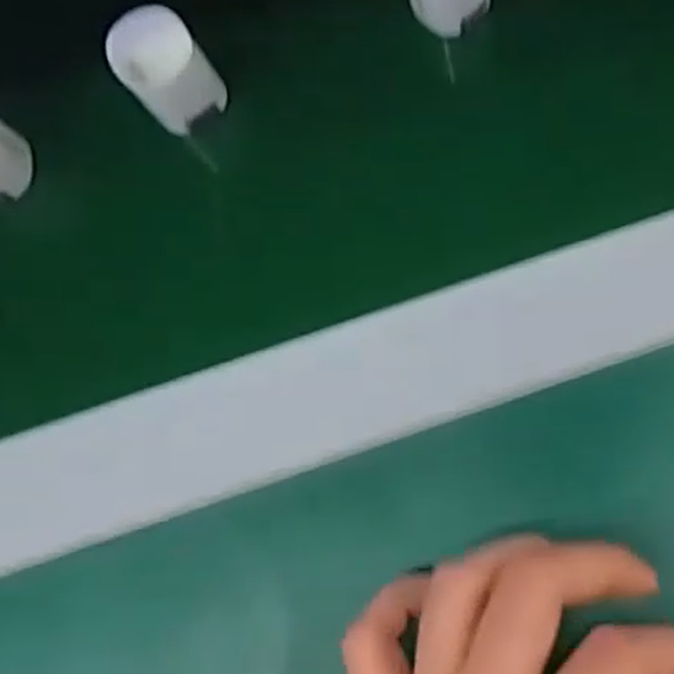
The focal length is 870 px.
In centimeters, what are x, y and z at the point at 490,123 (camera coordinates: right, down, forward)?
(6.8, -9.4, 37.0)

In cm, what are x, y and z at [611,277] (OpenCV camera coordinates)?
(9.5, -2.1, 28.9)

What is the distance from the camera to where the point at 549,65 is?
36.3 cm

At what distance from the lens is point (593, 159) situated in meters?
0.37

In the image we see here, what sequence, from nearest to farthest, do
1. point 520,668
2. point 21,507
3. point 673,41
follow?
1. point 520,668
2. point 21,507
3. point 673,41

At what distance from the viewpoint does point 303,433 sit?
0.999ft

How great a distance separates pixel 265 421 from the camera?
30.4 centimetres

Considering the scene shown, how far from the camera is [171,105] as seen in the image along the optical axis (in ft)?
1.05

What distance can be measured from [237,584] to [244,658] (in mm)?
22

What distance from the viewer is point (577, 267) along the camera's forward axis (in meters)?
0.29

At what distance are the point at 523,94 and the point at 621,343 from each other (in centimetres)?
13.5

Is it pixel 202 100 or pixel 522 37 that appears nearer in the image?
pixel 202 100

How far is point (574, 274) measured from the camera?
0.29m

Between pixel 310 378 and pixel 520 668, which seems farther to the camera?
pixel 310 378

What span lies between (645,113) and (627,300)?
0.387ft

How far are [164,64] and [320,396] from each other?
12.8cm

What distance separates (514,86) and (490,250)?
0.239ft

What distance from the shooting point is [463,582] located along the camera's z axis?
22.8 cm

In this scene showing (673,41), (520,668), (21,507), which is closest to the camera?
(520,668)

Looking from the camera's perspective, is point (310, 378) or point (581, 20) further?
point (581, 20)

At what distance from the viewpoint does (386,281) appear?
1.265 ft

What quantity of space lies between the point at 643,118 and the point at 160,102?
201mm

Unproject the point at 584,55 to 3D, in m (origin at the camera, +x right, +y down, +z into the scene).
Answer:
(0.109, -0.124, 0.362)
